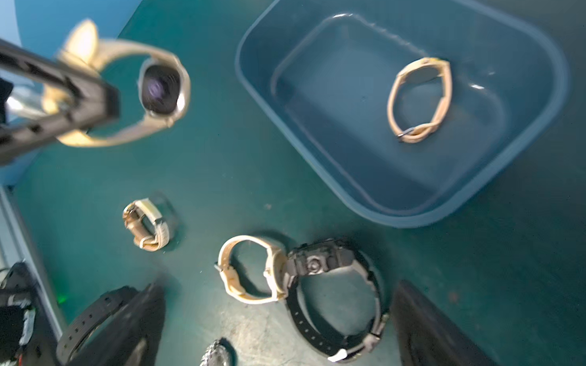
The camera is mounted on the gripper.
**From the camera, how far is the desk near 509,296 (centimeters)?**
Looks like 20.7 cm.

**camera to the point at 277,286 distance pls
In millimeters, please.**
I'd say 235 mm.

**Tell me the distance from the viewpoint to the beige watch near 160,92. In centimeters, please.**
Maybe 12.8 cm.

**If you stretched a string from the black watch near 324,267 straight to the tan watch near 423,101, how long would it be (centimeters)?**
17.0 cm

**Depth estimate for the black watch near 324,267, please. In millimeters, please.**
Looks like 205 mm.

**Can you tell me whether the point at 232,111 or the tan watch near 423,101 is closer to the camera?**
The tan watch near 423,101 is closer to the camera.

